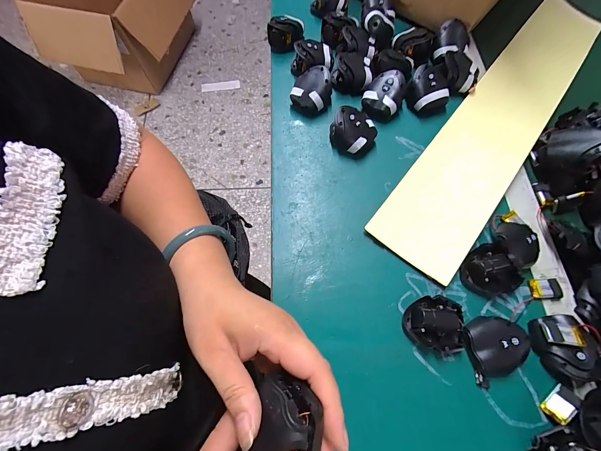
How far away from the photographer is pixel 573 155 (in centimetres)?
32.7

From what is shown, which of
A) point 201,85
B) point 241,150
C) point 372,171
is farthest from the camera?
point 201,85

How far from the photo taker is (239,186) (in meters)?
1.22

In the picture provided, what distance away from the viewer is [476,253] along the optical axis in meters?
0.31

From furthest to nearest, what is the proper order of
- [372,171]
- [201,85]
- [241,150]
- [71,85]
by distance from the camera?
[201,85], [241,150], [372,171], [71,85]

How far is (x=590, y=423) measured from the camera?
234mm

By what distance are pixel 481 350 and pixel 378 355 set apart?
97mm

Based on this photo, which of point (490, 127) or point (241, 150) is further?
point (241, 150)

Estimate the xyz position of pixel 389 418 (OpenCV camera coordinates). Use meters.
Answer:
(0.088, 0.191, 0.276)

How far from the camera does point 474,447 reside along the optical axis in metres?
0.26

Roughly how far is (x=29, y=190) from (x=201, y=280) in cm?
11.5

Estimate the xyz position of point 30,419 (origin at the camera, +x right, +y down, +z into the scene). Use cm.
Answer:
(-13.0, 9.3, 13.4)

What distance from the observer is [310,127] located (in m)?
0.40

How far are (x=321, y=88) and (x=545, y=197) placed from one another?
32.0 cm

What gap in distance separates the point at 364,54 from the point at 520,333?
1.302 feet

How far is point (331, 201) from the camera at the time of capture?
35.7 cm

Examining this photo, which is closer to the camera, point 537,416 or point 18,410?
point 18,410

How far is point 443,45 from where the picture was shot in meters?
0.41

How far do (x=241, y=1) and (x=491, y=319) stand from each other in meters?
2.00

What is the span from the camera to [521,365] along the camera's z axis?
281 millimetres

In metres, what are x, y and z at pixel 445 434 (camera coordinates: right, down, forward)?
(0.139, 0.199, 0.266)

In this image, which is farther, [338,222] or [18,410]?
[338,222]

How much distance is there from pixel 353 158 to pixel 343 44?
0.631 feet
